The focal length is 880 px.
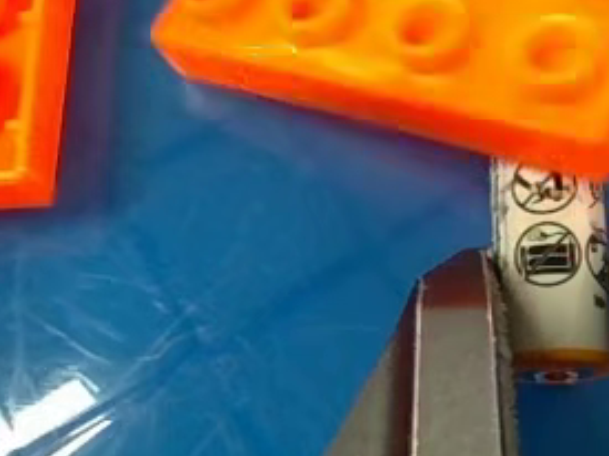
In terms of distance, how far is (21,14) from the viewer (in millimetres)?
121

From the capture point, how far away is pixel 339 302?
4.41 inches

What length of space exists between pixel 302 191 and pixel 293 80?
1.6cm

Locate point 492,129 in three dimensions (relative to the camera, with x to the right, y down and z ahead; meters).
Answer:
(0.022, -0.012, 0.101)

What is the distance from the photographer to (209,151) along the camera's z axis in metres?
0.121

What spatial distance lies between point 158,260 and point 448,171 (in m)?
0.040

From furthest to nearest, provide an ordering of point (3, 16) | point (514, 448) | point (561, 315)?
point (3, 16) → point (561, 315) → point (514, 448)

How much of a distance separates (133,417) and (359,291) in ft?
0.103

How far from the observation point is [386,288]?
112 mm

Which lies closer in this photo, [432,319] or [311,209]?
[432,319]

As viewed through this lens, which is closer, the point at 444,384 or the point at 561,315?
the point at 444,384

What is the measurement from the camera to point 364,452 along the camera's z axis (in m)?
0.067

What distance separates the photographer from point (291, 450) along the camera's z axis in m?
0.106

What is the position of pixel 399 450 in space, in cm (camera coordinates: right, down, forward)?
(0.7, 1.7, 6.6)

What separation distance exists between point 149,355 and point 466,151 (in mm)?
49

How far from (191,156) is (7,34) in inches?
1.12

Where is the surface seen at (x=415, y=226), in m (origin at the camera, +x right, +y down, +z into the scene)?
(0.015, 0.000, 0.114)

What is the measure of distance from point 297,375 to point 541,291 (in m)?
0.033

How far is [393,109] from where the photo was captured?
0.105m

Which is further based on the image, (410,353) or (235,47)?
(235,47)

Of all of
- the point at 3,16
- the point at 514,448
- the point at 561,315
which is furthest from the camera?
the point at 3,16

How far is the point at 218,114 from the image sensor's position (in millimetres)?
123

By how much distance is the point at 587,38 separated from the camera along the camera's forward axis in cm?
9.7
